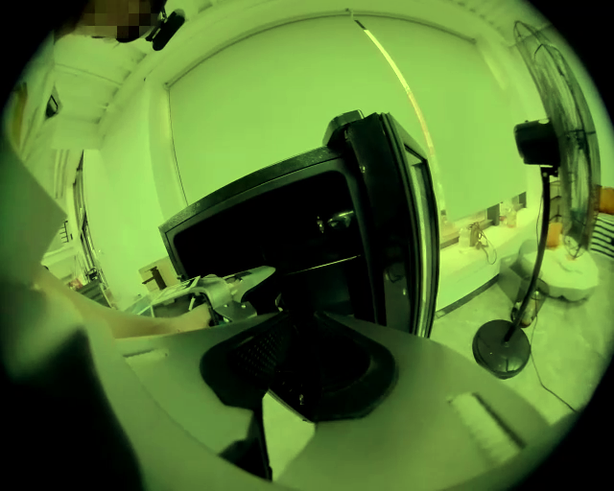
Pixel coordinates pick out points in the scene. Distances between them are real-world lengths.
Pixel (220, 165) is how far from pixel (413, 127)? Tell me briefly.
~46.8 inches
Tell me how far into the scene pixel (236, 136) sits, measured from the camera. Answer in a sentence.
Its depth is about 27.5 inches.
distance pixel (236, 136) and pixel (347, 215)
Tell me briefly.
~35.9 inches
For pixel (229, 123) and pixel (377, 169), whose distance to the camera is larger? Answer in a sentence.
I think pixel (229, 123).
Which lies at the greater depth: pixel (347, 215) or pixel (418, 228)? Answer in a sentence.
Pixel (347, 215) sits farther back.
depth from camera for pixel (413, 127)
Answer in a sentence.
It's about 23.3 inches away.
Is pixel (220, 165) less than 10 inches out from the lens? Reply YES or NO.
NO.
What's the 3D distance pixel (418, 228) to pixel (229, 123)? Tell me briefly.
About 43.0 inches, straight-line.
